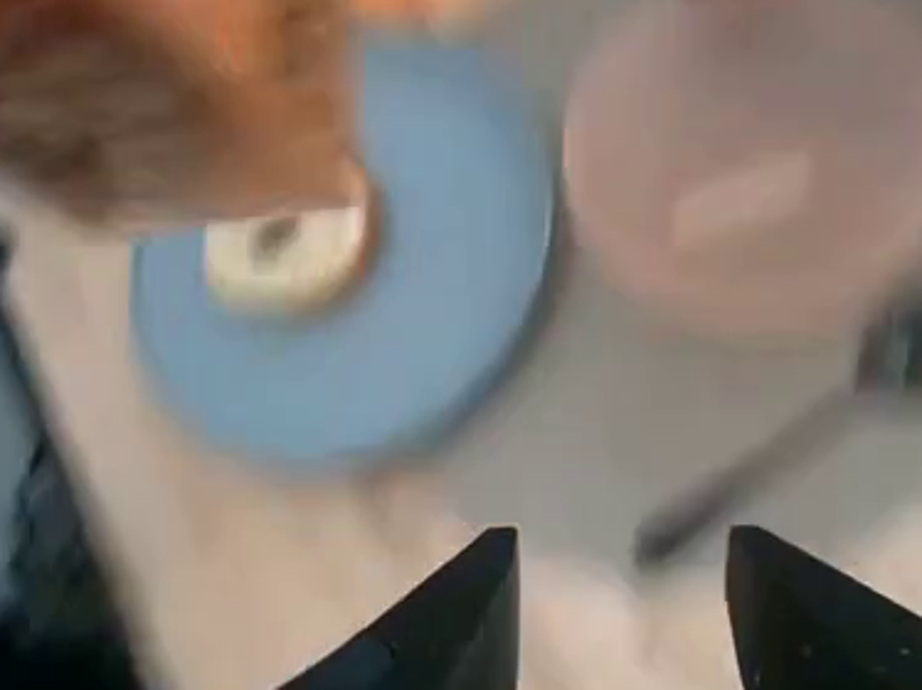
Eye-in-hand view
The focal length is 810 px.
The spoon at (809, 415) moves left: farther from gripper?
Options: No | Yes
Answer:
No
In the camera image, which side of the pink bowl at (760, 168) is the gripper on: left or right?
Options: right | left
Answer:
left
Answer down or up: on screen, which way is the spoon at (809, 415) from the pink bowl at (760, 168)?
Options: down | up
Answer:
down
